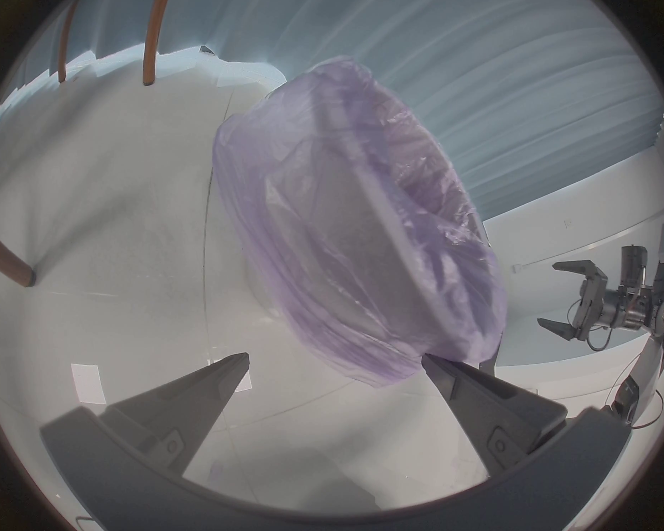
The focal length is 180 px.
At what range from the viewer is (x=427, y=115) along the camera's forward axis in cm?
55.0

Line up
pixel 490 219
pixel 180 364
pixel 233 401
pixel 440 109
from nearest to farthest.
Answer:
pixel 180 364, pixel 233 401, pixel 440 109, pixel 490 219

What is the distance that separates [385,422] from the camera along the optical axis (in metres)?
0.32

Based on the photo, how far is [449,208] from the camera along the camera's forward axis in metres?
0.20

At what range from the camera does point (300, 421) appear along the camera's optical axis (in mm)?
230

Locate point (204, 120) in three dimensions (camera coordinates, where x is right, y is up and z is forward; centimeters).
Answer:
(-24.3, 27.6, 25.1)

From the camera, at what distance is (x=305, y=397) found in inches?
9.77

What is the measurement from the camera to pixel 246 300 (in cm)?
24.2

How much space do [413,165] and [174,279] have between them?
1.083ft

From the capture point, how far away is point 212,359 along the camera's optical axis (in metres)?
0.19

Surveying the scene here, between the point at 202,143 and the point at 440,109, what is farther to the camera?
the point at 440,109

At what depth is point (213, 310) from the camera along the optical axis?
0.695 ft

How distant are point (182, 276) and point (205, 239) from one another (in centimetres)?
6.0

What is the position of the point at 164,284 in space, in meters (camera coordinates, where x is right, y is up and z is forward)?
(-0.208, -0.023, 0.180)

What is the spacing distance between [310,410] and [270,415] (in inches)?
2.60

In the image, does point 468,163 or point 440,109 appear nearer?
point 440,109

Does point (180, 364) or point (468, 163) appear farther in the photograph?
point (468, 163)

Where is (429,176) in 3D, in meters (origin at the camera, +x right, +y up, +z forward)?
(0.120, 0.110, 0.199)

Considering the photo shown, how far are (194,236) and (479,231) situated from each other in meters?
0.35

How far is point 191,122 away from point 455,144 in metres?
1.04

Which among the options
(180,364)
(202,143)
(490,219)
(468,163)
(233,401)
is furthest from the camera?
(490,219)

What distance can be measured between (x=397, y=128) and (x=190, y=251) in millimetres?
294

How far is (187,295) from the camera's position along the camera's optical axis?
0.20 metres
